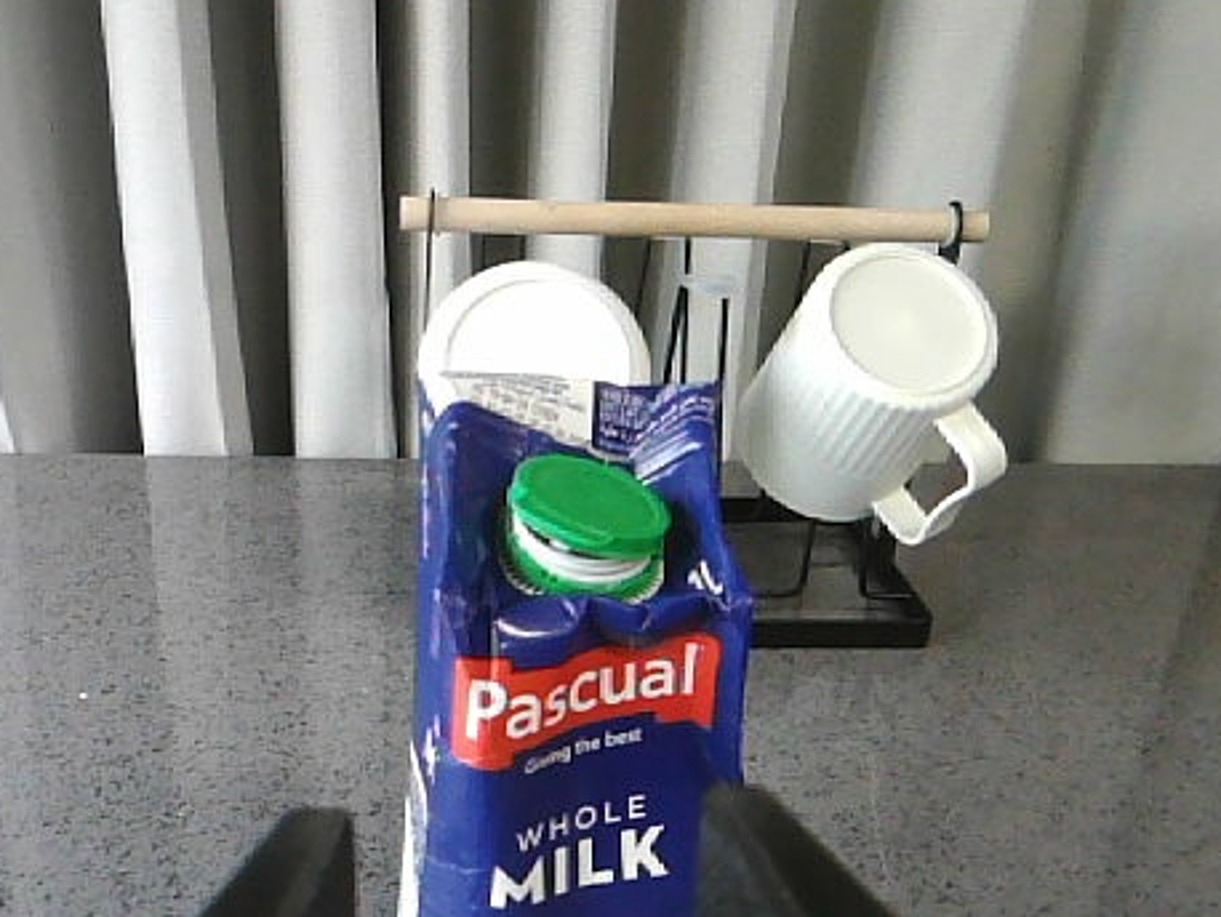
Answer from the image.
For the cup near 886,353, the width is 3.8 in.
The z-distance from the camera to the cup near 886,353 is 19.3 in.
